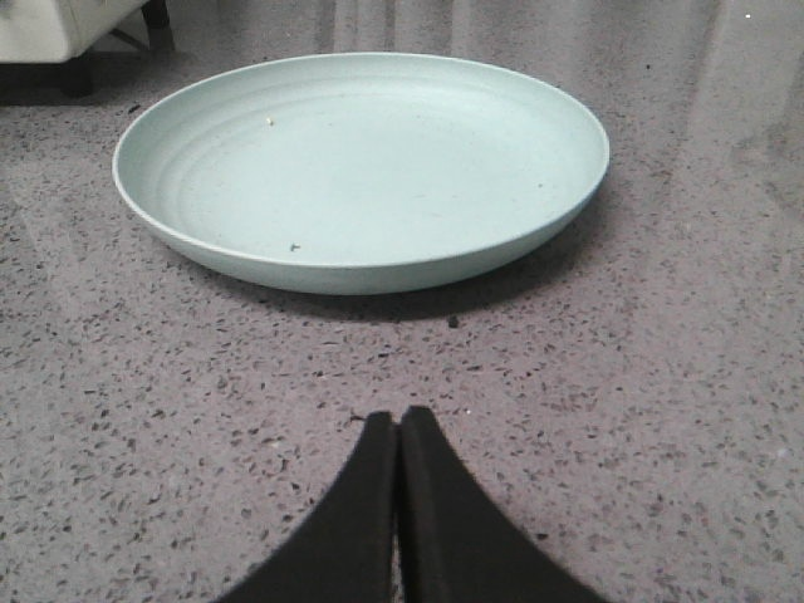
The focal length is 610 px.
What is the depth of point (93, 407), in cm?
17.8
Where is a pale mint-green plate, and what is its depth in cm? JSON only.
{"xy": [374, 172], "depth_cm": 28.2}
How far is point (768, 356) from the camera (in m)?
0.193
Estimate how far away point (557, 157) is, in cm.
27.9
